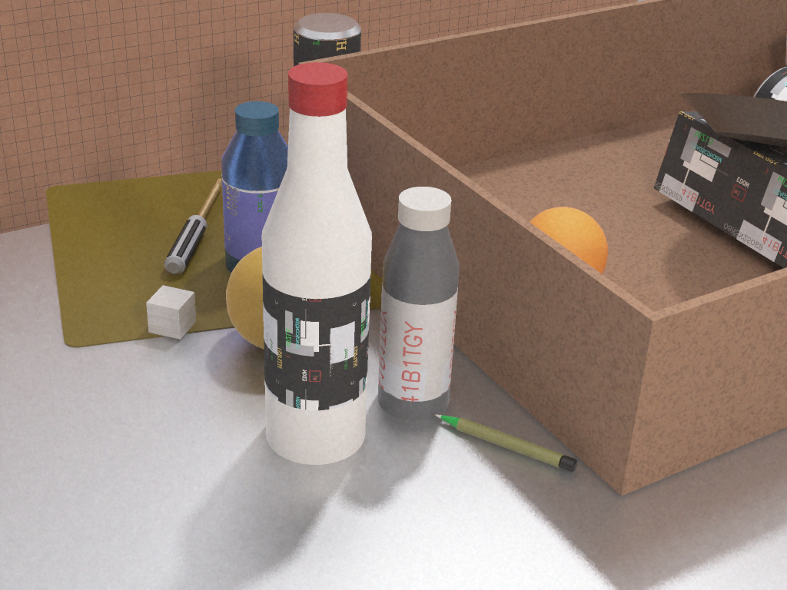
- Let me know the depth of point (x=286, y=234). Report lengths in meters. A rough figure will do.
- 0.65 meters
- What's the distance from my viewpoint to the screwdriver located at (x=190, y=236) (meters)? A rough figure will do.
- 0.90 meters
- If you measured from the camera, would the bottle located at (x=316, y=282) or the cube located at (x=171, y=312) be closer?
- The bottle
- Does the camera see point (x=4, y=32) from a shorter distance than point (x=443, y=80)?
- No
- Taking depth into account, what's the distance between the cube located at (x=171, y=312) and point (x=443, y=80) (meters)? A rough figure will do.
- 0.32 meters
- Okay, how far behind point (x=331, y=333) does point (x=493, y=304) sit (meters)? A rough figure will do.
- 0.10 meters
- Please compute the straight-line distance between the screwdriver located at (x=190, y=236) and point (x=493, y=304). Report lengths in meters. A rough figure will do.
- 0.26 meters
